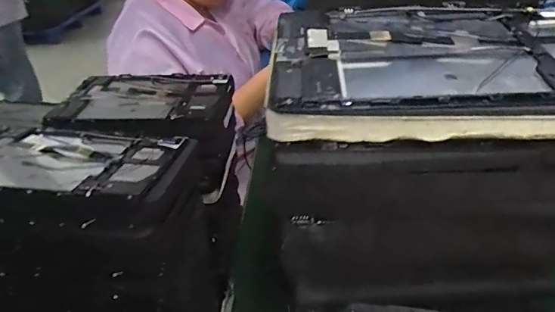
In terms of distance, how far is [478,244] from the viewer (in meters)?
0.324

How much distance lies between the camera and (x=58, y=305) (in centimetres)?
42.8

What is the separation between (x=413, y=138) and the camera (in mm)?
272

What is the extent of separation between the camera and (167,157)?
1.538 ft

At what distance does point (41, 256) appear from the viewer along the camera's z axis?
0.406m

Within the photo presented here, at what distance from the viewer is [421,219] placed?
31.7cm

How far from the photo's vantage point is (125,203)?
38.4cm

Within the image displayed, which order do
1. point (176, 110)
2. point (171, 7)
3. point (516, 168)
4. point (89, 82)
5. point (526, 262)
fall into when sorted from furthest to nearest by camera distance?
point (171, 7) → point (89, 82) → point (176, 110) → point (526, 262) → point (516, 168)

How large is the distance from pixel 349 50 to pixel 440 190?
12.3 cm

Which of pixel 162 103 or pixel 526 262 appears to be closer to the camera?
pixel 526 262

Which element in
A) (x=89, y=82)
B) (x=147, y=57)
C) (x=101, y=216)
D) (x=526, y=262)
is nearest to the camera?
(x=526, y=262)

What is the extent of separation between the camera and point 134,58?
33.76 inches

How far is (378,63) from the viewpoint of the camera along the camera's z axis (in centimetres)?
31.0

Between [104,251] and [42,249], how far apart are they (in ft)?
0.197

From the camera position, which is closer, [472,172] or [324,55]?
[472,172]

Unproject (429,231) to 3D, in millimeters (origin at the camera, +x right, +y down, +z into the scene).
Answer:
(116, 57, 321)

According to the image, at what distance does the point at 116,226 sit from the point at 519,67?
35.3cm

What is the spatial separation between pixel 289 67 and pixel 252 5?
2.957ft

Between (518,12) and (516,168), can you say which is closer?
(516,168)

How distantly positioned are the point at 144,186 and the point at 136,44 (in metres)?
0.504

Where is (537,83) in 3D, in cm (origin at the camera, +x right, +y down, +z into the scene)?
(16.9, -4.7, 27.3)

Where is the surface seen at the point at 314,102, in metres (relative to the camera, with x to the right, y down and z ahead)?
(0.024, -0.034, 0.269)

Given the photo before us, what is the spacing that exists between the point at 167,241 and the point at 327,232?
0.550 ft
